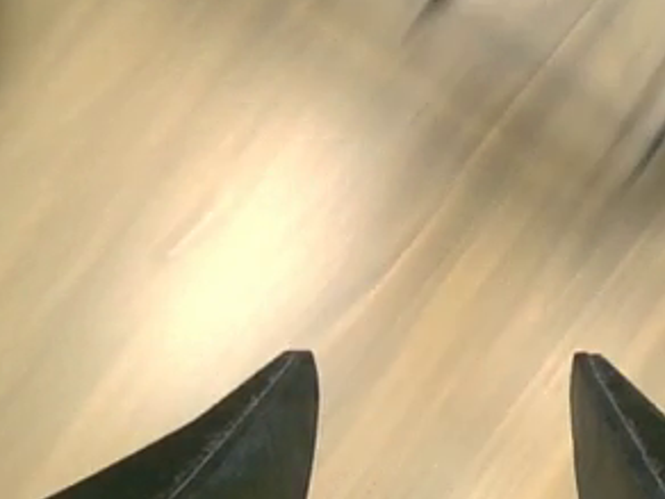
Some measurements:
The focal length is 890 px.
> Distance of pixel x=636, y=219 from camera < 60 cm? Write 1 for yes and 0 for no.
1
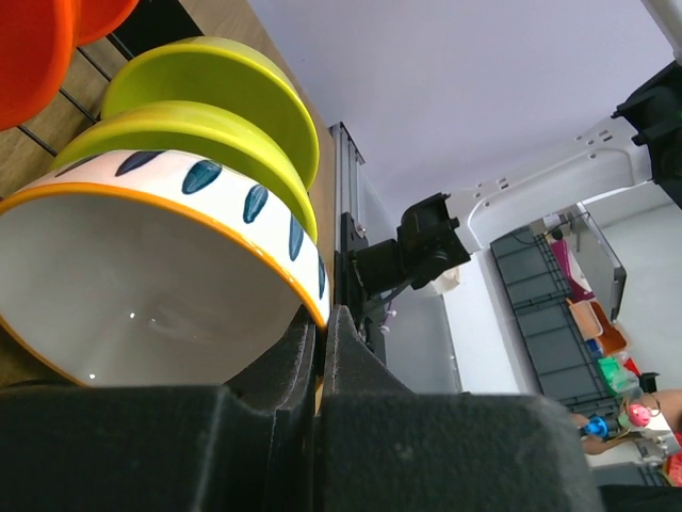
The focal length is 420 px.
> Distance of pixel x=98, y=469 from camera < 7 cm? Write 1 for yes and 0 for no.
1
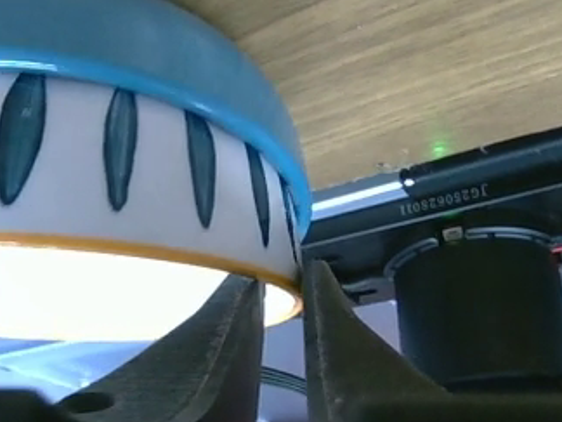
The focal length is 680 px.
> Distance of pixel x=540, y=341 from camera < 10 cm? Write 1 for yes and 0 for no.
0
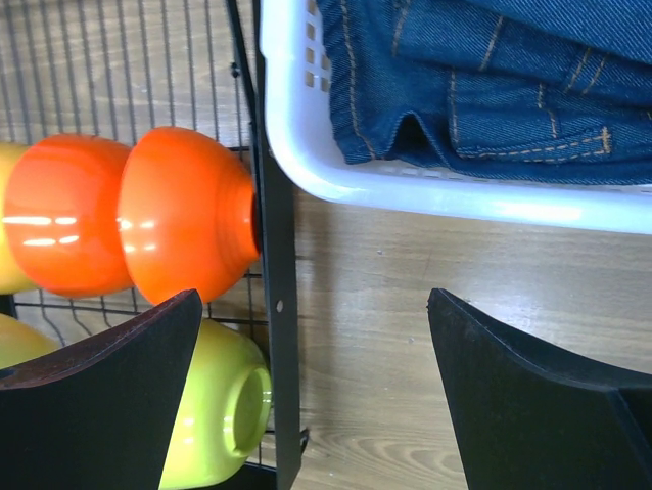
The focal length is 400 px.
> Distance of pixel x=391, y=78 from camera < 12 cm? Write 1 for yes and 0 for no.
0
